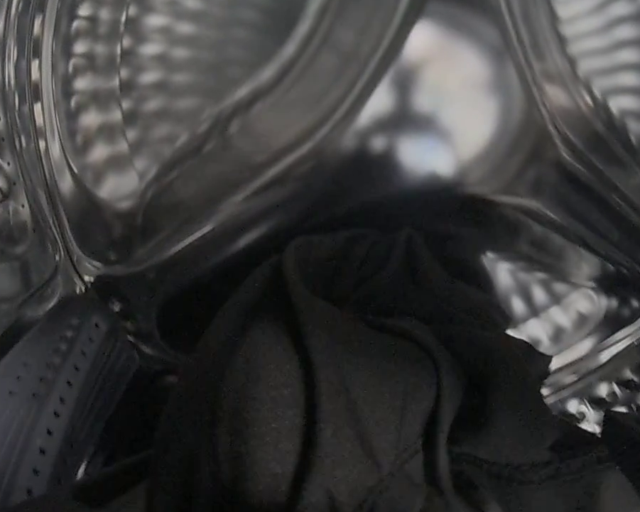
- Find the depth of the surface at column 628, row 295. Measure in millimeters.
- 219 millimeters, roughly.
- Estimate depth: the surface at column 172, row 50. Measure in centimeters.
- I'd estimate 18.3 centimeters.
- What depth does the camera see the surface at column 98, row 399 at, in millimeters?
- The camera is 196 millimeters from the surface at column 98, row 399.
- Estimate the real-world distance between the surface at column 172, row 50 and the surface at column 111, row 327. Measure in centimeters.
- My estimate is 16.1 centimeters.
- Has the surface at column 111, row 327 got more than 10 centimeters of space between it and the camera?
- Yes
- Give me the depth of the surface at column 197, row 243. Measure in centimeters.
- Depth: 22.1 centimeters.
